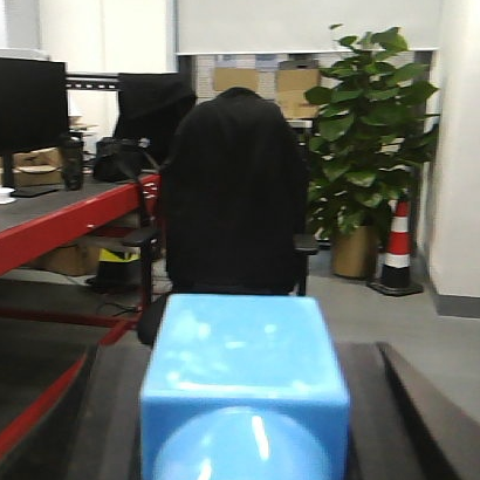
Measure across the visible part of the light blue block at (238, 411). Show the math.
True size ≈ 2.9 cm
Edge pixels: (139, 411), (350, 411)
Size in pixels = 350 - 139 = 211 px
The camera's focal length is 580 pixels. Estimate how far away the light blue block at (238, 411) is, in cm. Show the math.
Depth = focal length * true size / size in pixels = 580 * 2.9 / 211 = 8.0 cm
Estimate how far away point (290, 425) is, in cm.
8.0
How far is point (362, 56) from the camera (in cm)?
324.6
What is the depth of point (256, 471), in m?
0.071
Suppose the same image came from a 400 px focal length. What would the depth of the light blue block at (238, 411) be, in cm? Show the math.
Depth = focal length * true size / size in pixels = 400 * 2.9 / 211 = 5.5 cm
